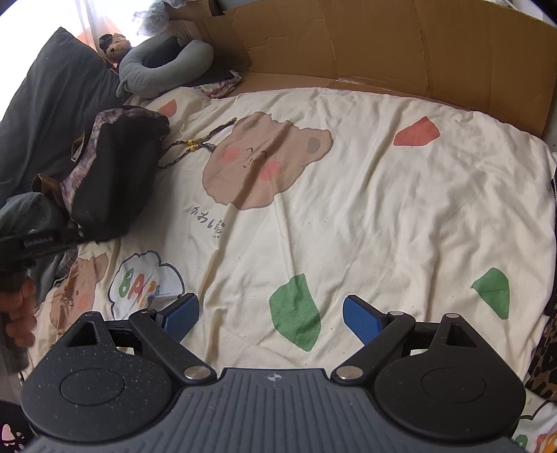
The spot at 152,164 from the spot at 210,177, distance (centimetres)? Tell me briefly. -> That's roughly 16.4 cm.
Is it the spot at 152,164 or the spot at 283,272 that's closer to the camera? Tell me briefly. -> The closer one is the spot at 283,272.
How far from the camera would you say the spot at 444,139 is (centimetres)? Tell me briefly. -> Looks like 28.3 cm.
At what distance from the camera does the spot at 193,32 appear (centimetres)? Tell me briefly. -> It's roughly 57.2 cm from the lens.
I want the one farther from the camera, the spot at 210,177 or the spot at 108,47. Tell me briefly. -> That would be the spot at 108,47.
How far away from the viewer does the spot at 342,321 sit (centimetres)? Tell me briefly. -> It's 22.7 cm away.
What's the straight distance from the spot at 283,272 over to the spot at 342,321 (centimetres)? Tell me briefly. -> It comes to 8.2 cm.
